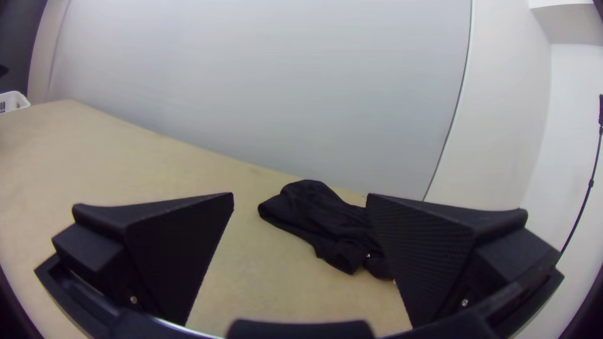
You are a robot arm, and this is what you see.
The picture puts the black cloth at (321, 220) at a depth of 32.3 centimeters.
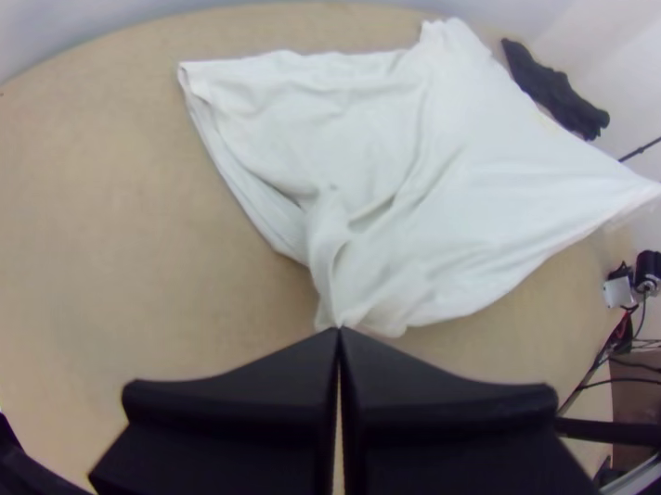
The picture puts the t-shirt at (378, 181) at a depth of 32.4 centimeters.
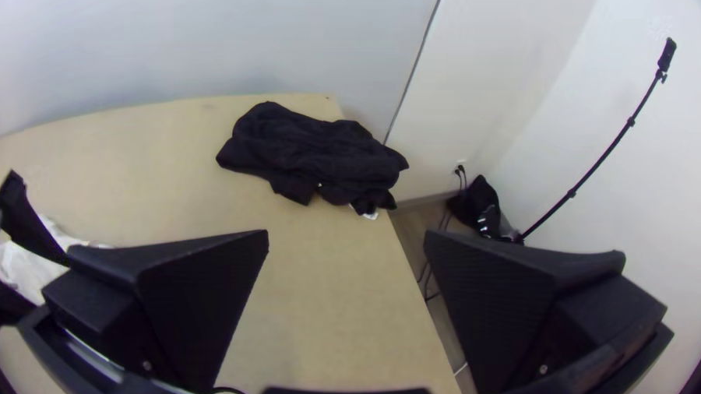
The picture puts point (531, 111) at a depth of 119.7 centimeters.
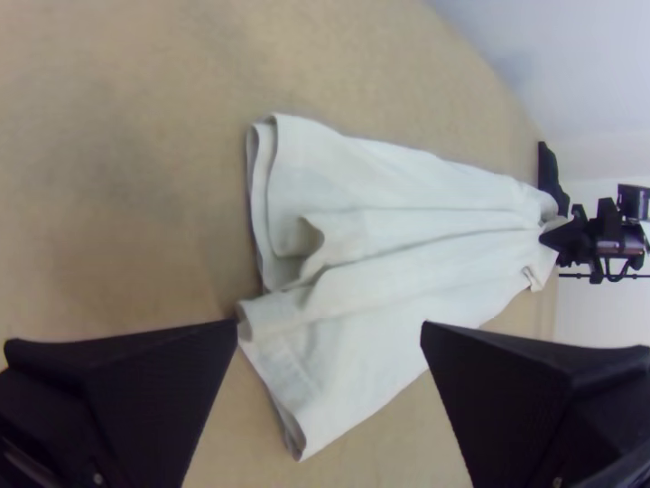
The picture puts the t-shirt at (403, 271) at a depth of 21.1 centimeters.
